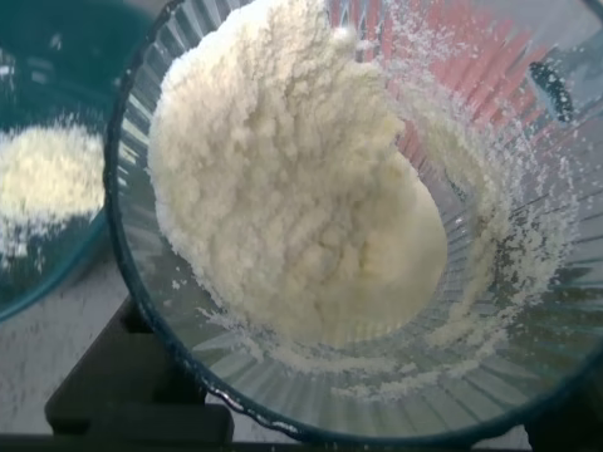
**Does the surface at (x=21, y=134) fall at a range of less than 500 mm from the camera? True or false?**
True.

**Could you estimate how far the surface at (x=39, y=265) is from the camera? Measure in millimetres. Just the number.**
266

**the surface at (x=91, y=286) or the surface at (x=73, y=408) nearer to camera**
surface at (x=73, y=408)

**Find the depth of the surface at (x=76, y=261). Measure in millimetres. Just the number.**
202

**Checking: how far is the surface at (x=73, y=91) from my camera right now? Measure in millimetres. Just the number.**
308

